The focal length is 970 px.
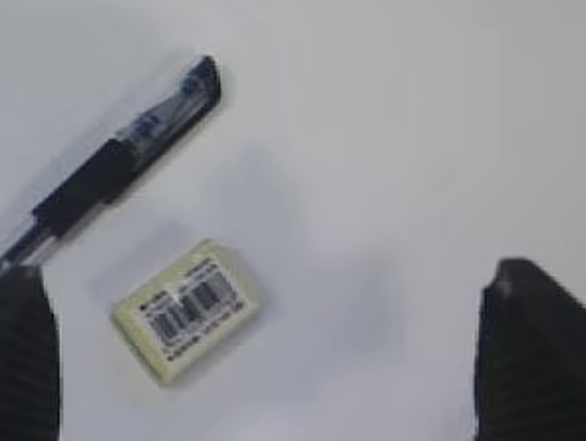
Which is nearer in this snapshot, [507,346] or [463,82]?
[507,346]

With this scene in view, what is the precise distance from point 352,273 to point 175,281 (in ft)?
0.170

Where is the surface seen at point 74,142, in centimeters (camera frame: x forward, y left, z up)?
(26.9, 6.1, 2.2)

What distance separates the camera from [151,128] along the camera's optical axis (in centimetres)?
26.7

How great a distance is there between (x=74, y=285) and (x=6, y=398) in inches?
6.33

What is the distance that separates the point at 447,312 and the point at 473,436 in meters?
0.032

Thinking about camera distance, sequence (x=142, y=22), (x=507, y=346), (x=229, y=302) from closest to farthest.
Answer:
(x=507, y=346)
(x=229, y=302)
(x=142, y=22)

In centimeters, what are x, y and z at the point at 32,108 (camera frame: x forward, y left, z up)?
(26.9, 7.3, 3.1)

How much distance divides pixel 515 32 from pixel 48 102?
15.0 cm

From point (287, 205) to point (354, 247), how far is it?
22 mm

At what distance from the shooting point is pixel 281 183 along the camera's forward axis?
27.8 cm

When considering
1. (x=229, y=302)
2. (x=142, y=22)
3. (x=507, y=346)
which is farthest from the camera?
(x=142, y=22)

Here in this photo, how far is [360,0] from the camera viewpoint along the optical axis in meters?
0.304

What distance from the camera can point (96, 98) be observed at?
10.80 inches

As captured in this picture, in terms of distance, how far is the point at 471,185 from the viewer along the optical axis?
29.1cm

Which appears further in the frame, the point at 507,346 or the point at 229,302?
the point at 229,302

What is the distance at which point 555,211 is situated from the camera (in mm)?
294

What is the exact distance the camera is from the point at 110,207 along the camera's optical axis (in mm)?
265

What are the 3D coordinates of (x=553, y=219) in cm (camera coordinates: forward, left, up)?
(29.3, -7.7, 0.1)

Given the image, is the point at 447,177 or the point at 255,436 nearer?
the point at 255,436

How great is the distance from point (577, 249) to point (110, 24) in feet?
0.499

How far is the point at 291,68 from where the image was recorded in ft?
0.955

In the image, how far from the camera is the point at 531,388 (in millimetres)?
103
